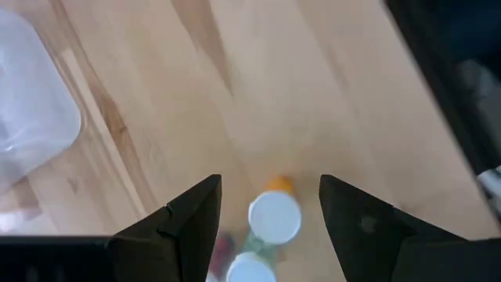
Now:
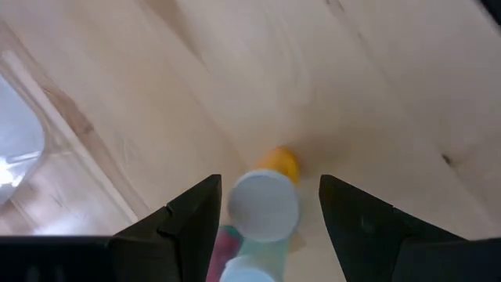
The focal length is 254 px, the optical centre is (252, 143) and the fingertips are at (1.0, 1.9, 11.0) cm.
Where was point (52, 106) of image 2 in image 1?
[94, 102]
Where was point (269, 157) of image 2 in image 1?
[273, 182]
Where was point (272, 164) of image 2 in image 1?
[277, 187]
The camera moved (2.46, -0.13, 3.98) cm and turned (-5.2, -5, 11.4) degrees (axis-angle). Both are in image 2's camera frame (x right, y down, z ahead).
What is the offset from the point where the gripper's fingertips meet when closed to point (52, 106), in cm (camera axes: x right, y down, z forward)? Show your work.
In image 1: (94, 102)
Lens distortion: small
Without the rotation = (94, 102) rotated by (5.2, 5, -11.4) degrees = (114, 110)
Shift in x = 114 - 52 = 62 px
Pixels from centre = 114 - 252 = -138 px
Depth = (focal length * move right - pixels from centre * move ahead) / shift = (254 * 2.46 - (-138) * 3.98) / 62 = (624.84 - (-549.24)) / 62 = 1174.08 / 62 = 18.9 cm
Right of the camera: about -15.1 cm
Down from the camera: about -2.8 cm
Offset = (right, down, depth) - fingertips = (-15.1, -2.8, 18.9) - (1.0, 1.9, 11.0) = (-16.1, -4.7, 7.9) cm
Is that point where the fingertips would close? no
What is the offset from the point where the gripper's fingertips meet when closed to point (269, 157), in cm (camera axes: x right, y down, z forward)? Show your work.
In image 1: (273, 182)
Lens distortion: small
Without the rotation = (273, 182) rotated by (5.2, 5, -11.4) degrees = (300, 152)
Shift in x = 300 - 269 = 31 px
Pixels from centre = 300 - 252 = 48 px
Depth = (focal length * move right - pixels from centre * move ahead) / shift = (254 * 2.46 - 48 * 3.98) / 31 = (624.84 - 191.04) / 31 = 433.8 / 31 = 14.0 cm
Right of the camera = (x - centre x) * depth / focal length = (269 - 252) * 14.0 / 254 = 0.9 cm
Down from the camera = (y - centre y) * depth / focal length = (157 - 143) * 14.0 / 254 = 0.8 cm
Offset = (right, down, depth) - fingertips = (0.9, 0.8, 14.0) - (1.0, 1.9, 11.0) = (-0.1, -1.1, 3.0) cm
Is that point where the fingertips would close? no
